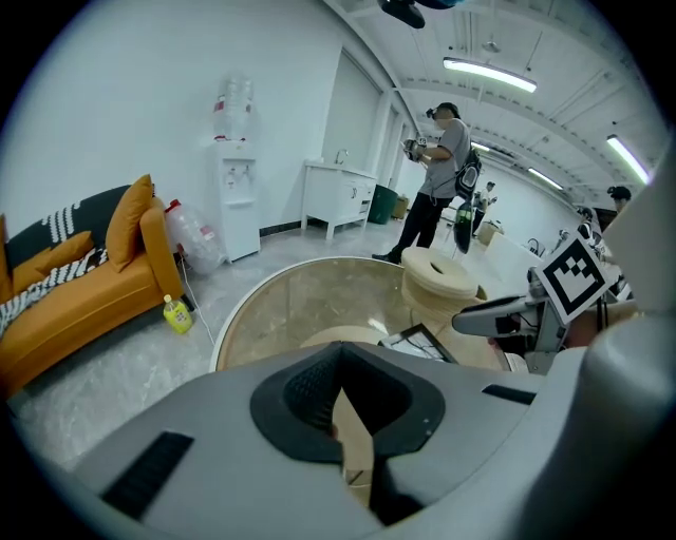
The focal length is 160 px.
Comparing how far the spot at [323, 206] and the spot at [364, 123] are from the camera, the farther is the spot at [364, 123].
Looking at the spot at [299, 159] and the spot at [381, 123], the camera sits closer to the spot at [299, 159].
Seen from the camera, the spot at [290, 245] lies at a depth of 1.57 m.
From where the picture was taken, the spot at [299, 131] is about 1.35 m away.
Looking through the camera, the spot at [326, 209] is about 1.75 m away.
The 3D distance between the spot at [381, 123] and the spot at [323, 206] comes to 2.48 m.
